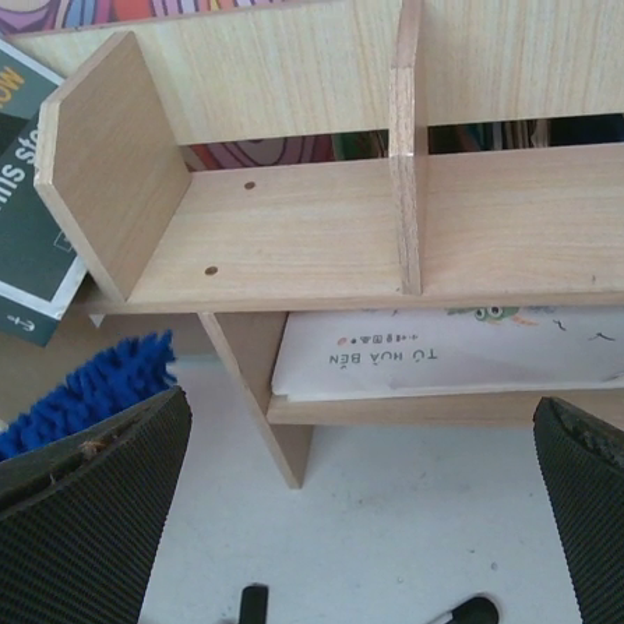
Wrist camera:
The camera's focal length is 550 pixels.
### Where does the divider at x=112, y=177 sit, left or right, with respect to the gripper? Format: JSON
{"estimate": "left"}

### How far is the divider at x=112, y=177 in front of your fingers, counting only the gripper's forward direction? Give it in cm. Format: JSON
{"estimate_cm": 20.2}

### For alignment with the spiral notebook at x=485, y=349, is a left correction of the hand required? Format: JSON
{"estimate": false}

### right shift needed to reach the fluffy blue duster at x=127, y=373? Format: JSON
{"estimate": false}

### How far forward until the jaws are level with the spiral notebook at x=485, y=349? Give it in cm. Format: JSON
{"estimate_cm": 18.0}

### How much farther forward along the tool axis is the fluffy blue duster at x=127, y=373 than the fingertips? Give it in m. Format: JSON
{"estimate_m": 0.161}

